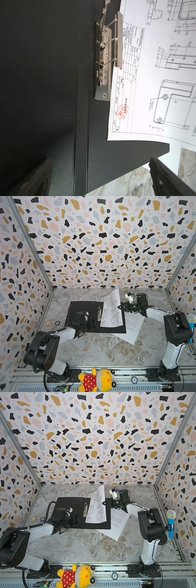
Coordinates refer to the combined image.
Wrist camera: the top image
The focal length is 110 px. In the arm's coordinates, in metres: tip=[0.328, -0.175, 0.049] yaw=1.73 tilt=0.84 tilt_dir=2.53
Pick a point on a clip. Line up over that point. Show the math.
Clip: at (106, 59)
Where the gripper would land: (81, 155)
Error right in the image: about 0.032 m
Error up in the image: about 0.110 m
Image right, in the arm's axes = (cos(yaw), sin(yaw)) = (cos(1.73), sin(1.73)) = (-0.159, 0.987)
Image up, in the arm's axes = (-sin(yaw), cos(yaw)) = (-0.987, -0.159)
Move = error right * image right + error up * image up = 0.032 * (-0.159, 0.987) + 0.110 * (-0.987, -0.159) = (-0.114, 0.014) m
New position = tip + move = (0.328, -0.175) + (-0.114, 0.014) = (0.214, -0.161) m
Length of the move = sqrt((-0.114)^2 + 0.014^2) = 0.115 m
Lined up to begin with (within 0.02 m)? 0.115 >= 0.02, so no
